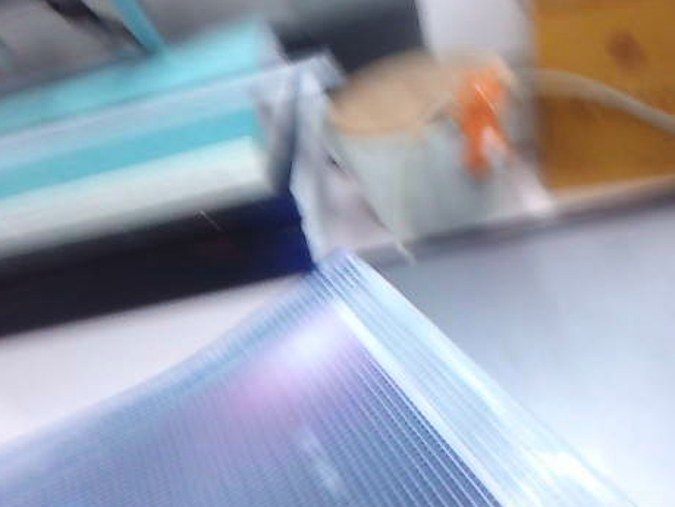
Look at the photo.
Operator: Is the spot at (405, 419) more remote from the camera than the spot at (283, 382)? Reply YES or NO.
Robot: NO
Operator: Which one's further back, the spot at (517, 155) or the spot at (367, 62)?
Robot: The spot at (367, 62)
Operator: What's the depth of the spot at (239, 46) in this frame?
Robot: 18.0 inches
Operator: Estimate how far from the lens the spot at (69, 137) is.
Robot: 15.8 inches
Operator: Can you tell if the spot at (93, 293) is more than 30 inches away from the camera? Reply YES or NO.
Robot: NO
